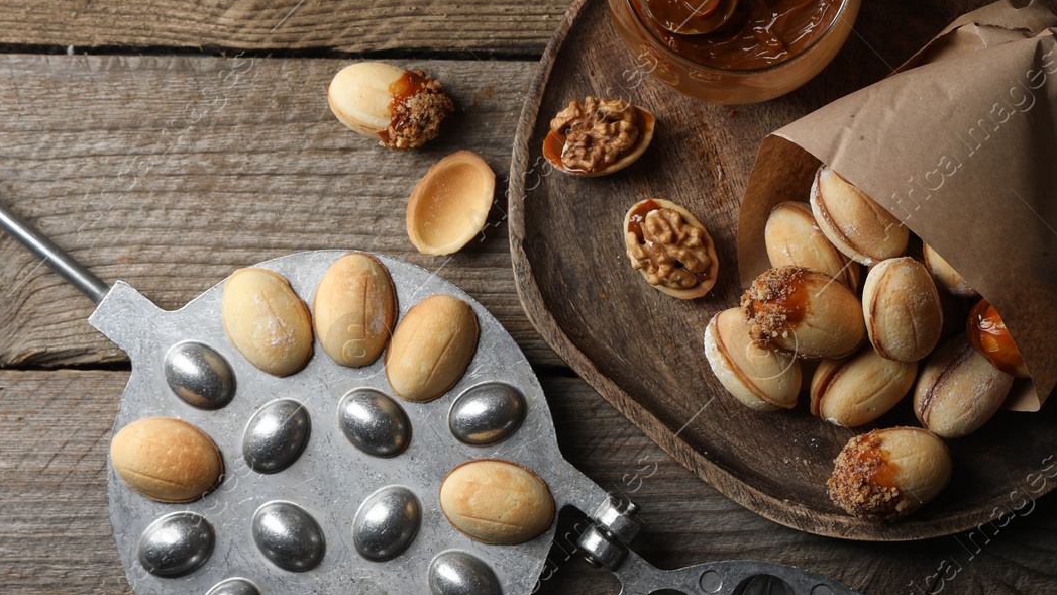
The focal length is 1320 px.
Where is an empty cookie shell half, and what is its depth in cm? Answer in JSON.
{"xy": [450, 203], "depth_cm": 52.2}
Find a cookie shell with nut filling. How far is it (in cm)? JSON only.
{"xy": [804, 313], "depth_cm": 46.8}
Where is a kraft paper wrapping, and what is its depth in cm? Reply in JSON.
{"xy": [997, 171], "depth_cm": 44.1}
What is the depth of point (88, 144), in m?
0.530
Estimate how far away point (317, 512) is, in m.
0.496
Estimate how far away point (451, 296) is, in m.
0.502
